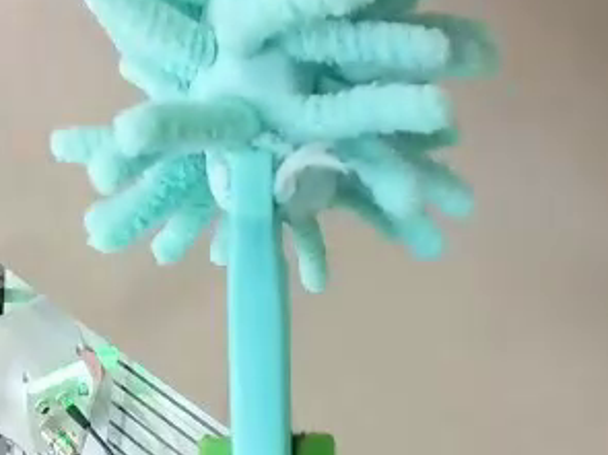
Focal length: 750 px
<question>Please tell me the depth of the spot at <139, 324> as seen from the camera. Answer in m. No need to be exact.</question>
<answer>0.58 m</answer>
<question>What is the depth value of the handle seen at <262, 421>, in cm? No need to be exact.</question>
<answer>11 cm</answer>
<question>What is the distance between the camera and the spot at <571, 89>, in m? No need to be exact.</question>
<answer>0.35 m</answer>
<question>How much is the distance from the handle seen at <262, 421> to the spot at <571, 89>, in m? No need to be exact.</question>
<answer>0.30 m</answer>
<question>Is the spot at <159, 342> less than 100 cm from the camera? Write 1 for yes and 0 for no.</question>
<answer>1</answer>
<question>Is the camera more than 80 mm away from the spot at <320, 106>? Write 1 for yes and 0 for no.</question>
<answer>1</answer>
